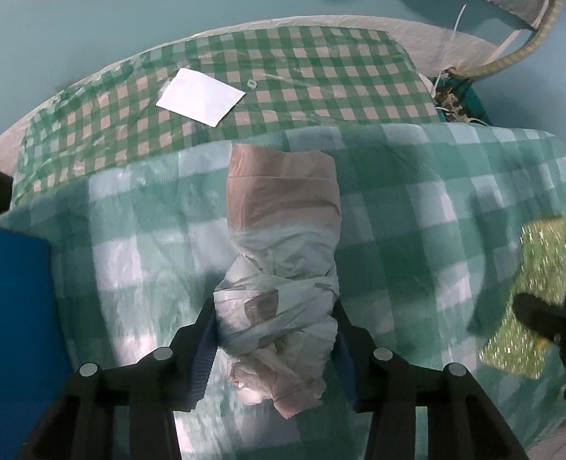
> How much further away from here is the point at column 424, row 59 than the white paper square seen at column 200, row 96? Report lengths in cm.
My estimate is 23.1 cm.
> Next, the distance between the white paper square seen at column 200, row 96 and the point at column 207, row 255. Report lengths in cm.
It's about 50.8 cm.
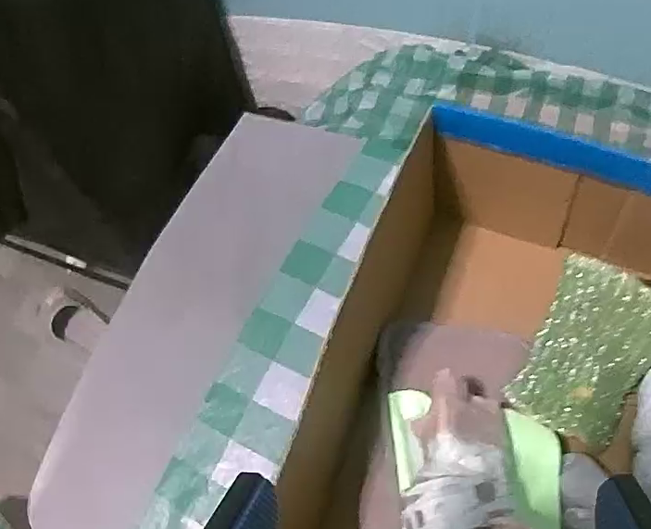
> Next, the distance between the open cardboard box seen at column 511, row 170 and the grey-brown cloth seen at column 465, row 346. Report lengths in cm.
It's about 11.4 cm.
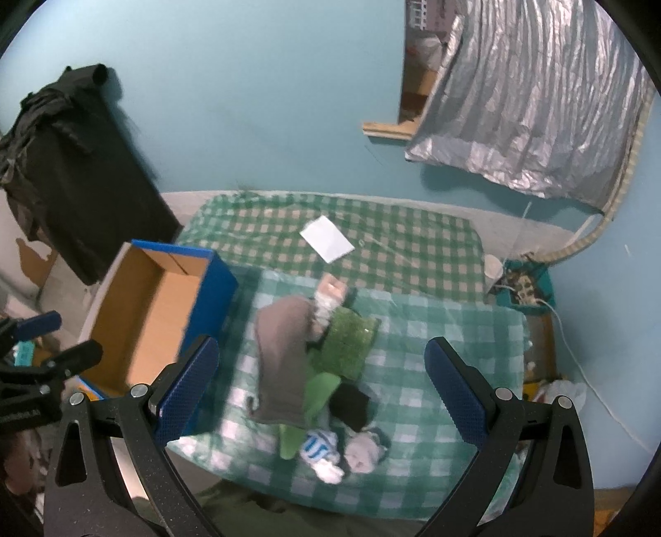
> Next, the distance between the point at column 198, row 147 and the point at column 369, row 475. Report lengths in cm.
It's about 111.4 cm.
